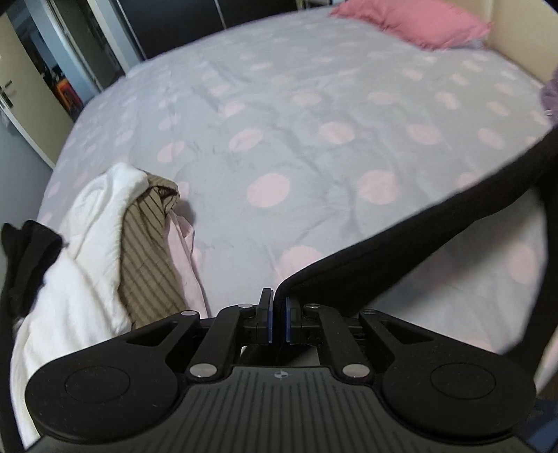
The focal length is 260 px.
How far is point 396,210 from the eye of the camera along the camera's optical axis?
355mm

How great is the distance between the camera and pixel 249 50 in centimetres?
80.4

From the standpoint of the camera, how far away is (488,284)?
27.1 cm

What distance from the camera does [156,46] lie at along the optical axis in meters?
1.602

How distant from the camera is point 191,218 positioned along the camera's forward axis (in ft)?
1.347

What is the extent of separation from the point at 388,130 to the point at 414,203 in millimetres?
178

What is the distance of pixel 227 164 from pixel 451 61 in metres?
0.814

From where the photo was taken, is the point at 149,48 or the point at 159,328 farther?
the point at 149,48

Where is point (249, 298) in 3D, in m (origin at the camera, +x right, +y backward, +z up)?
(-0.041, -0.326, -0.085)

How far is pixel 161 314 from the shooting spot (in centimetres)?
25.5

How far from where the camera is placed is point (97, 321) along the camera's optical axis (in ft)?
0.698

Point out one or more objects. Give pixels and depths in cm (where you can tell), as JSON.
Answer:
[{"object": "garment", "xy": [401, 237]}, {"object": "bed", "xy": [314, 122], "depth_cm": 48.8}]

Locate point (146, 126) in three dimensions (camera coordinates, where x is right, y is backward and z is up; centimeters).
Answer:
(-38.4, -63.0, 30.0)

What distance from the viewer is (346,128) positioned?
1.528ft

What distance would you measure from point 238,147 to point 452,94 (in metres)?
0.552

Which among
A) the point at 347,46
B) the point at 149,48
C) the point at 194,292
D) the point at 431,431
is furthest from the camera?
the point at 149,48

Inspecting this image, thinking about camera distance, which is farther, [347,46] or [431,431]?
[347,46]

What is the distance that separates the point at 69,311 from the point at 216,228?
0.810ft
